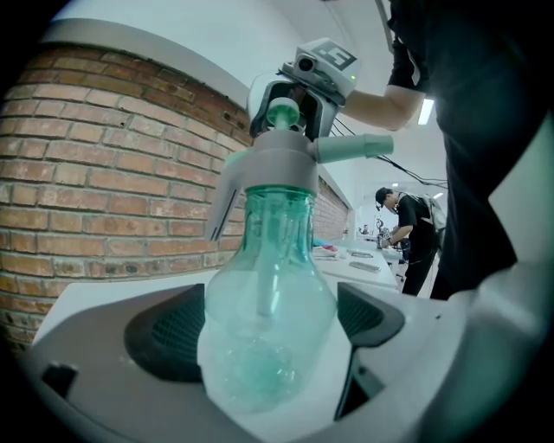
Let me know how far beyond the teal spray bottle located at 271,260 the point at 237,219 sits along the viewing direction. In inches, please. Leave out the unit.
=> 18.0
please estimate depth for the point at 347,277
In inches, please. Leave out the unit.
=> 18.2
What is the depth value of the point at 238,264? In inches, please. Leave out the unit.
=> 2.9
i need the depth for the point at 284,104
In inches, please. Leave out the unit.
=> 3.6
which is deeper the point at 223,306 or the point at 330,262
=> point at 330,262
